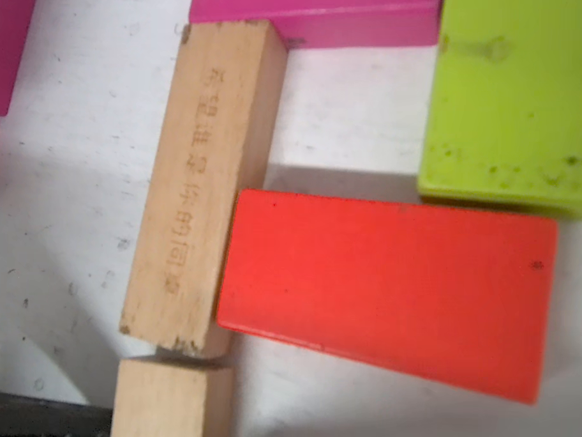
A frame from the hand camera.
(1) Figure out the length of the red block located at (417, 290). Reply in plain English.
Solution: In the real world, the longest dimension of the red block located at (417, 290) is about 6.0cm.
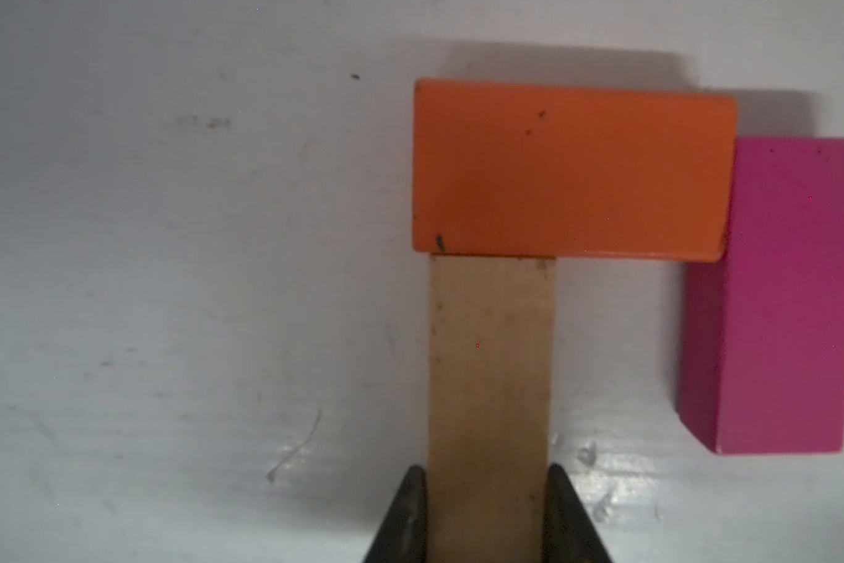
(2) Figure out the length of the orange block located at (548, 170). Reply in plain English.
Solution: In the real world, the longest dimension of the orange block located at (548, 170) is about 5.9cm.
